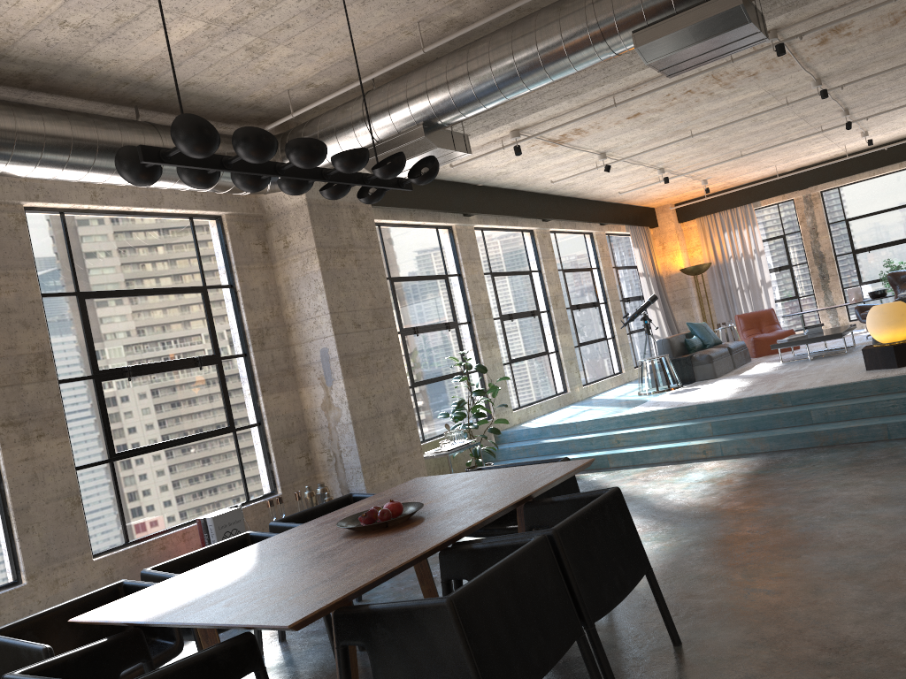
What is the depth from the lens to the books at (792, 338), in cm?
1096.5
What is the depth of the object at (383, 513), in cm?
386.3
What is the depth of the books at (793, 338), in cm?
1096.8
